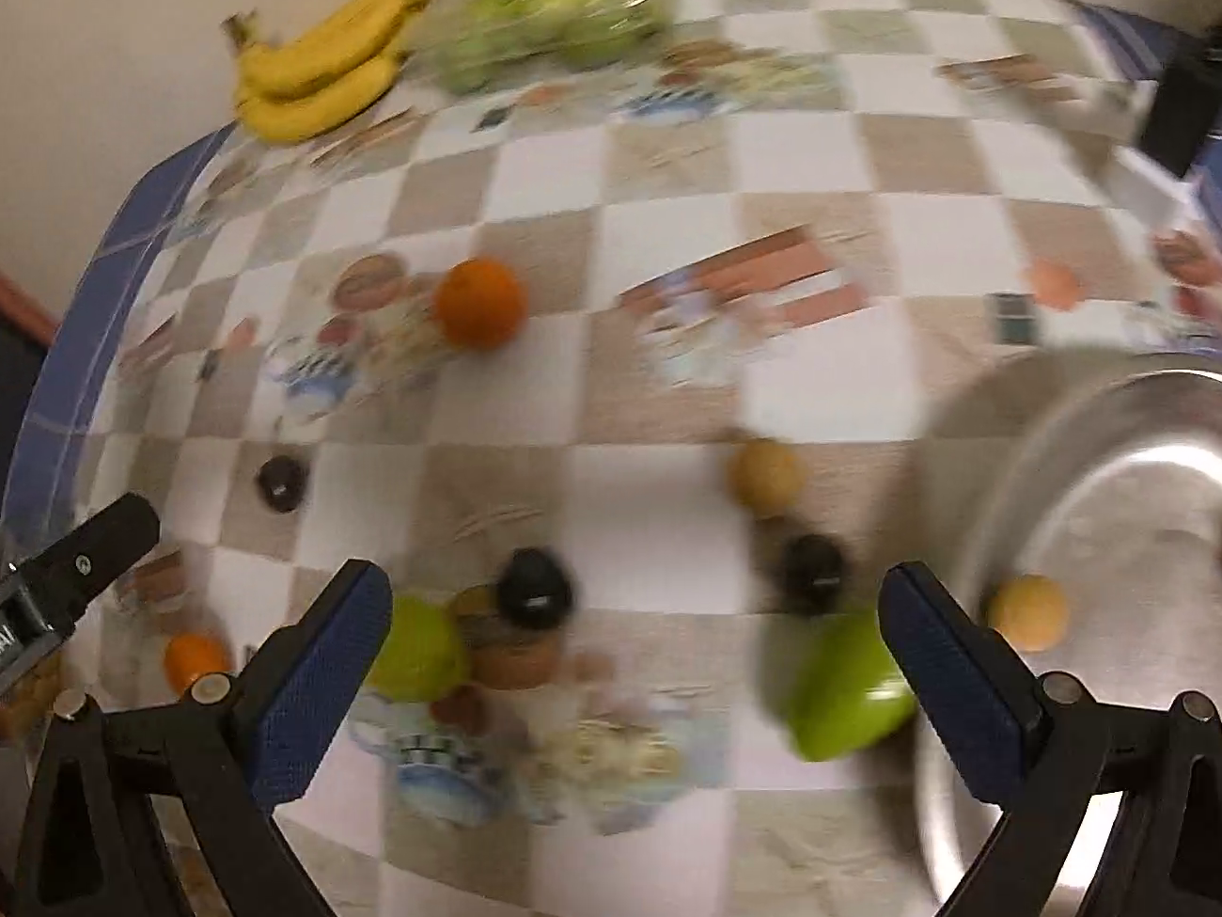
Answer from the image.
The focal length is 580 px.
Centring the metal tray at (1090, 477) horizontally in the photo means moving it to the left.
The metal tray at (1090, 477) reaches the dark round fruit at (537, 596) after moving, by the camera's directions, 7.9 inches to the left, 1.4 inches down and 0.8 inches forward.
